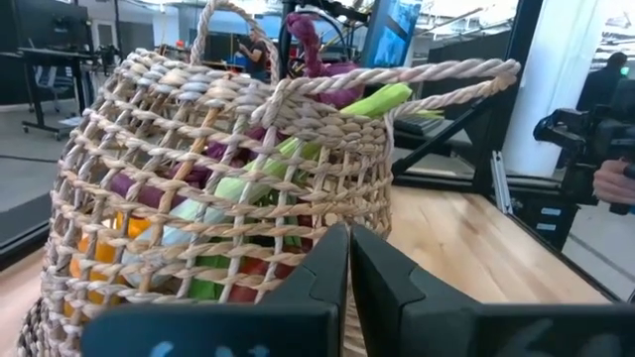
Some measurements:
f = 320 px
Tell me the distance from the viewpoint to pixel (398, 291). It's about 6.2 centimetres away.
Distance from camera to pixel (282, 300): does it exceed 3 centimetres? Answer yes or no. Yes
Please tell me the depth of pixel (456, 294) as seen from the camera. Approximately 6.2 centimetres.
How far back from the lens is pixel (366, 249)? That's 8.4 centimetres.
3 centimetres — is pixel (379, 340) closer than that to the camera? Answer yes or no. No
Which sits in front relative to the camera, pixel (430, 282) or pixel (343, 239)? Closer: pixel (430, 282)
